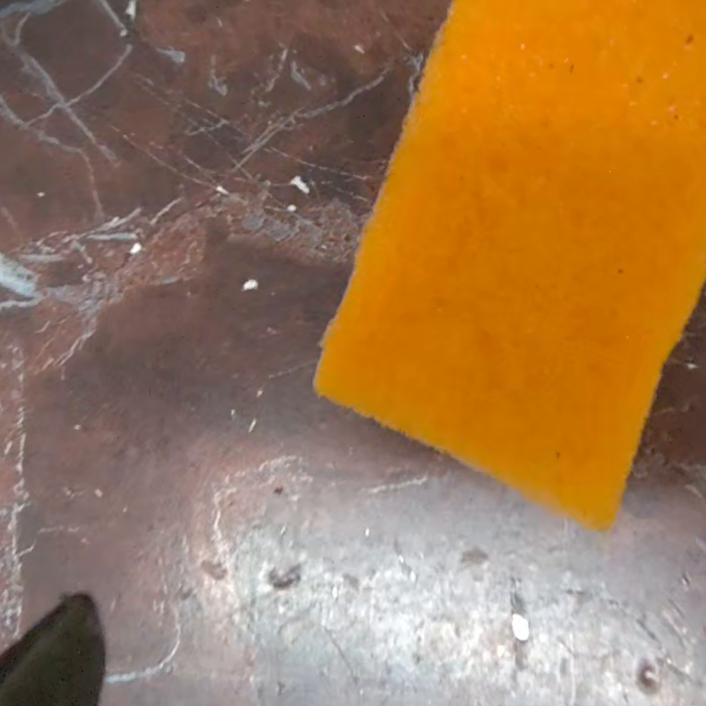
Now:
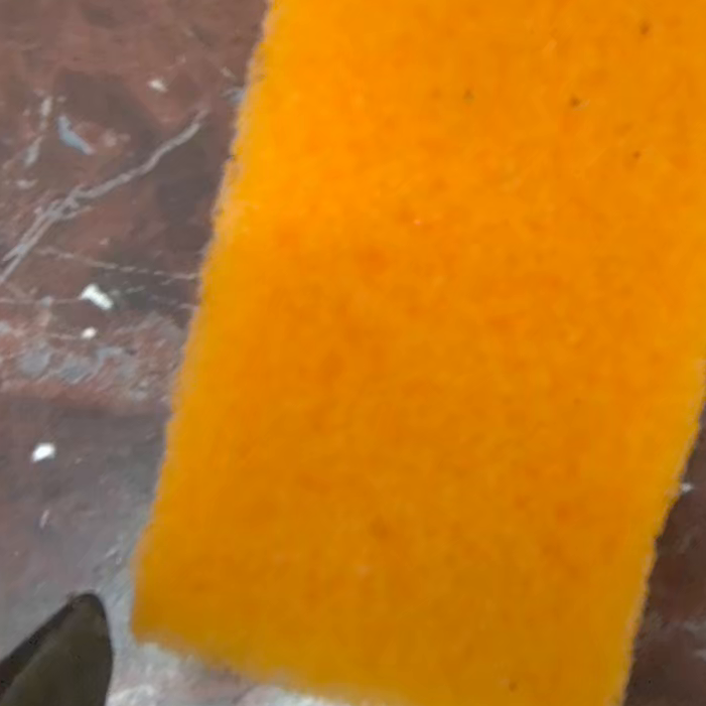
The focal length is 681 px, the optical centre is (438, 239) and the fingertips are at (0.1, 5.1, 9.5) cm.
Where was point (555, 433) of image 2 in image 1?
[603, 289]
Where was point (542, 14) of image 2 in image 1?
[624, 23]
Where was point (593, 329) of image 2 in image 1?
[636, 225]
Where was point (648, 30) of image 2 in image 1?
[691, 40]
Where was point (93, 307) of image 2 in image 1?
[296, 191]
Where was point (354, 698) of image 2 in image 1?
[454, 447]
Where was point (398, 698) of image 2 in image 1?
[482, 450]
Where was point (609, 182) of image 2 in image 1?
[656, 132]
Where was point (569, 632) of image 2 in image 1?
[599, 423]
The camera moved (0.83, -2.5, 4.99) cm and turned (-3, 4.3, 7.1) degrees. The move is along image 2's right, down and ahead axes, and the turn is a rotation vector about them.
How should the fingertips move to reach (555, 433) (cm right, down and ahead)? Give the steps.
In image 1: (603, 289)
Lens distortion: small
Corrected for the turn = (603, 289) rotated by (3, -4.3, -7.1) degrees = (552, 236)
Disparity in y = 236 - 433 = -197 px
Pixels from centre = 236 - 239 = -3 px
Depth = (focal length * move down - pixels from centre * move ahead) / disparity = (681 * (-2.5) - (-3) * 4.99) / (-197) = (-1702.5 - (-14.97)) / (-197) = -1687.53 / (-197) = 8.6 cm
Right of the camera = (x - centre x) * depth / focal length = (555 - 438) * 8.6 / 681 = 1.5 cm
Down from the camera = (y - centre y) * depth / focal length = (433 - 239) * 8.6 / 681 = 2.4 cm
From the fingertips = (right, down, depth) - fingertips = (1.5, 2.4, 8.6) - (0.1, 5.1, 9.5) = (1.4, -2.7, -0.9) cm
Between the fingers? no
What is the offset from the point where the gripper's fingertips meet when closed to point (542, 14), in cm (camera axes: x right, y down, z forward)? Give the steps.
In image 1: (624, 23)
Lens distortion: small, but non-square pixels can throw off triangulation
Estimated depth ~ 8.9 cm
Right of the camera ~ 1.4 cm
Down from the camera ~ -2.8 cm
From the fingertips = (right, down, depth) - fingertips = (1.4, -2.8, 8.9) - (0.1, 5.1, 9.5) = (1.3, -7.9, -0.6) cm
Between the fingers? no
